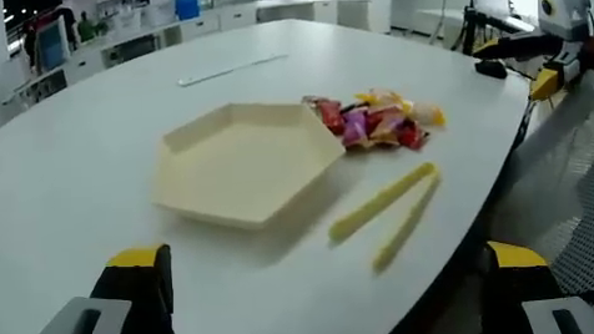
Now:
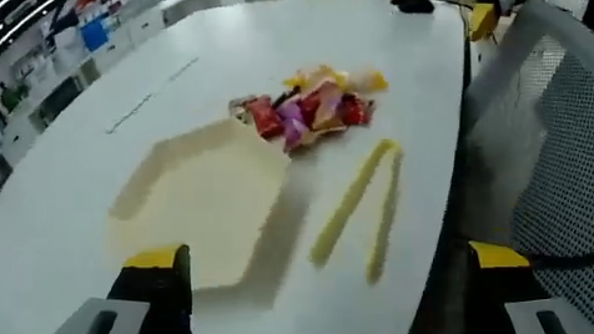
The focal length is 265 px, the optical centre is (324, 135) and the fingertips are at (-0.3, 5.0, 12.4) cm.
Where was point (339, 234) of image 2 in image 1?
[362, 224]
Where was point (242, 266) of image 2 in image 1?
[268, 214]
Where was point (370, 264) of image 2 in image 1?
[377, 259]
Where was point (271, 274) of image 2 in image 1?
[287, 237]
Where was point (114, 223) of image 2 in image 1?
[165, 153]
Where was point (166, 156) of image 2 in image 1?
[236, 115]
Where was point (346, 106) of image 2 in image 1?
[404, 128]
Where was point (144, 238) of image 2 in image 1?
[188, 176]
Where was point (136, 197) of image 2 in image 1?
[195, 137]
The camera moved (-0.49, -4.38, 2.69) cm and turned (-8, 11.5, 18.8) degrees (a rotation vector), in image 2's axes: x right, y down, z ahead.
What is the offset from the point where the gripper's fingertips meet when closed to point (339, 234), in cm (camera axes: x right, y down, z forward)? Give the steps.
Match in image 1: (362, 224)
Lens distortion: small
Without the rotation = (362, 224) rotated by (8, -11.5, -18.8) degrees = (328, 176)
Disparity in y = 176 - 234 = -58 px
Pixels from centre = 176 - 135 = 41 px
Depth = (focal length × move down - pixels from centre × move ahead) / disparity = (265 × (-4.38) - 41 × 2.69) / (-58) = (-1160.7 - 110.29) / (-58) = -1270.99 / (-58) = 21.9 cm
Right of the camera ≈ 1.3 cm
Down from the camera ≈ 8.6 cm
From the fingertips = (right, down, depth) - fingertips = (1.3, 8.6, 21.9) - (-0.3, 5.0, 12.4) = (1.6, 3.6, 9.5) cm
If I closed now, would that point be between the fingertips? no
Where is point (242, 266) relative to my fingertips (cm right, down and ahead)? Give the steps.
Match in image 1: (268, 214)
Lens distortion: too large to triangulate
Depth ≈ 16.8 cm
Right of the camera ≈ -5.9 cm
Down from the camera ≈ 9.5 cm
From the fingertips = (right, down, depth) - fingertips = (-5.9, 9.5, 16.8) - (-0.3, 5.0, 12.4) = (-5.6, 4.5, 4.4) cm
If I closed now, would that point be between the fingertips? no
